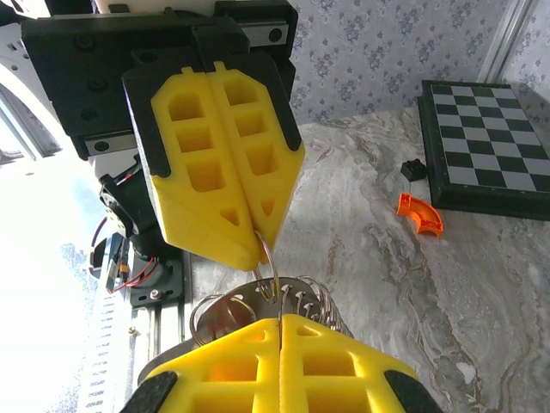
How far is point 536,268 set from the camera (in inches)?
17.64

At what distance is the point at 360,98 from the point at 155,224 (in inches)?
22.21

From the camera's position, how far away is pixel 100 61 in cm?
11.4

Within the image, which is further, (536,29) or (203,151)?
(536,29)

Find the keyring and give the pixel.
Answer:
(274, 271)

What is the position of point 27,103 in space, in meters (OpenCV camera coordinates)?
(-0.283, -0.117, 0.378)

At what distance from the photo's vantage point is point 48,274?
483 millimetres

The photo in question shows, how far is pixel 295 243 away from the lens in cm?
49.8

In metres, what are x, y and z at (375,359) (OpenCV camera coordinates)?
(0.020, 0.031, 0.068)

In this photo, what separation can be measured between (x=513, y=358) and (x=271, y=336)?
419 millimetres

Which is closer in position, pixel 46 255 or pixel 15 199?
pixel 46 255

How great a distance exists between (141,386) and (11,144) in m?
0.81

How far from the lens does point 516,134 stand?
1.932ft

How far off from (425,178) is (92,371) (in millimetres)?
566

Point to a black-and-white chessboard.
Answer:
[485,142]

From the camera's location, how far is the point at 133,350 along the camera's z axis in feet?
1.32

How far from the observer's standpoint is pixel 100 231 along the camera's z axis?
53.3cm

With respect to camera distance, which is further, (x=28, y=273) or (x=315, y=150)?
(x=315, y=150)

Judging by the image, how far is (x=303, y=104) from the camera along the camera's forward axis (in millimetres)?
751
